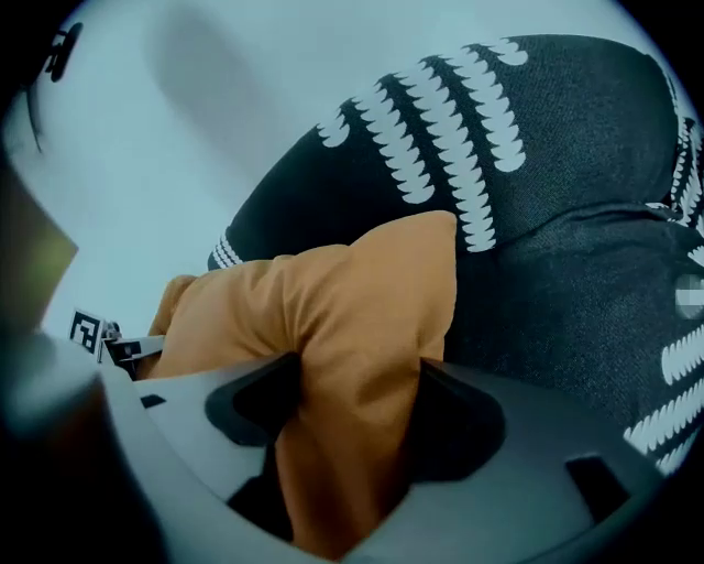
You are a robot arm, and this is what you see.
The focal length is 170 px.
**Question:** Depth of the spot at 279,333 from the viewer?
a. 48 millimeters b. 93 millimeters
**Answer:** b.

**Question:** Depth of the spot at 202,255 from the viewer?
a. 603 millimeters b. 1098 millimeters
**Answer:** a.

**Question:** Depth of the spot at 377,151 from the viewer?
a. 187 millimeters b. 566 millimeters c. 325 millimeters
**Answer:** a.

**Question:** Depth of the spot at 296,193 from the viewer?
a. 159 millimeters b. 264 millimeters
**Answer:** b.

**Question:** Depth of the spot at 497,213 from the viewer?
a. 181 millimeters b. 108 millimeters
**Answer:** a.

**Question:** Depth of the spot at 493,174 from the viewer?
a. 410 millimeters b. 251 millimeters c. 154 millimeters d. 94 millimeters
**Answer:** c.

